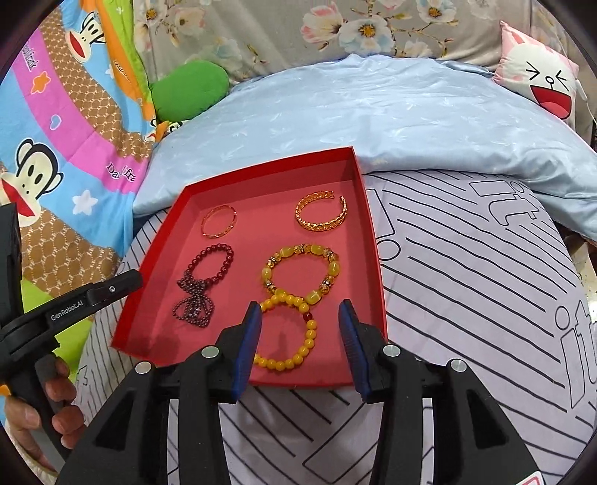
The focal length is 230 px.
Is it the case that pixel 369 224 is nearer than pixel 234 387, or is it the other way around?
pixel 234 387

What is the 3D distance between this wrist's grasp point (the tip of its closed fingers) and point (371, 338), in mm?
51

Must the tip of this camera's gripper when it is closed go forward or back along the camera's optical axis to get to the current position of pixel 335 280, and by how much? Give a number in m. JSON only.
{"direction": "forward", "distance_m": 0.069}

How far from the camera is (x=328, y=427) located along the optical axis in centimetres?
12.5

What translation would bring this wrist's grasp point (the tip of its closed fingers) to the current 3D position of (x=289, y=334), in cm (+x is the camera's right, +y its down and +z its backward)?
(-1.0, 3.1, -4.9)

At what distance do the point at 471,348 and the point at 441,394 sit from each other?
0.340 feet

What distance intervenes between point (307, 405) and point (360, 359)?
0.10m

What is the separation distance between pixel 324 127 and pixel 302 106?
0.15m

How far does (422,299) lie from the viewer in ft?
0.54

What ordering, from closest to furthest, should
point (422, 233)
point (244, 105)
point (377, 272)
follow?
point (377, 272) → point (422, 233) → point (244, 105)

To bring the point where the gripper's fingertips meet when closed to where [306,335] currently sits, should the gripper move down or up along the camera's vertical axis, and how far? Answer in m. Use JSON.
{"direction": "down", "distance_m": 0.027}

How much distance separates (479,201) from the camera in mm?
204

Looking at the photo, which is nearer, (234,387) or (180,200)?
(234,387)

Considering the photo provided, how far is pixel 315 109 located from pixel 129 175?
0.45m

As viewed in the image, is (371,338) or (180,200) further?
(180,200)

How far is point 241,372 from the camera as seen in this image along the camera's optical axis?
75 millimetres

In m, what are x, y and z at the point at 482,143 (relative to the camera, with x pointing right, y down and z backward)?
(0.257, -0.151, -0.222)

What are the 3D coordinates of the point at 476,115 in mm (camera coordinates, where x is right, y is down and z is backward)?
(326, -250, -277)

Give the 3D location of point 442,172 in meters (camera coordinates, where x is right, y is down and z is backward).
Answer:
(0.186, -0.102, -0.247)

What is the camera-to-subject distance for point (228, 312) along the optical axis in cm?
20.8

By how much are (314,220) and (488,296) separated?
192mm

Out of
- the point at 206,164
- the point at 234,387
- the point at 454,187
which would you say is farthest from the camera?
the point at 206,164

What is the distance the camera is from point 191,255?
273mm

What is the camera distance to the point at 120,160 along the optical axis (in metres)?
0.44

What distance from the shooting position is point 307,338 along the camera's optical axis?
6.54 inches

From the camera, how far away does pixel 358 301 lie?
180 millimetres

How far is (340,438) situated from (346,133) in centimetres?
35.0
